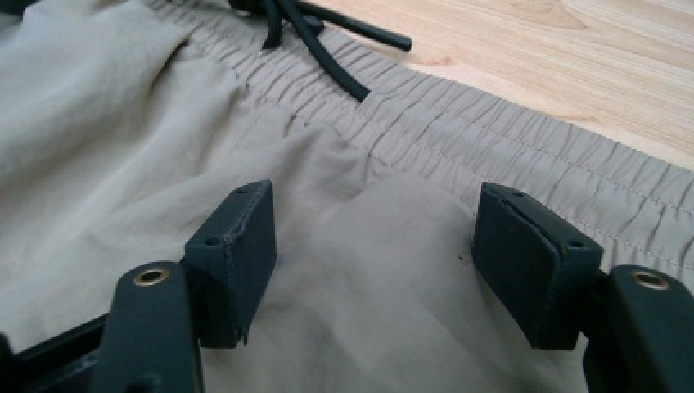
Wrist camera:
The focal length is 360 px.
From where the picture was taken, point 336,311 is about 3.6 in away.
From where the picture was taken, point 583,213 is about 4.2 in away.
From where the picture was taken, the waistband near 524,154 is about 4.8 in away.
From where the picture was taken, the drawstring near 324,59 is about 6.0 in away.
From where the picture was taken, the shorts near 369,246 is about 4.0 in away.
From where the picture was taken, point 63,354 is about 2.4 in away.
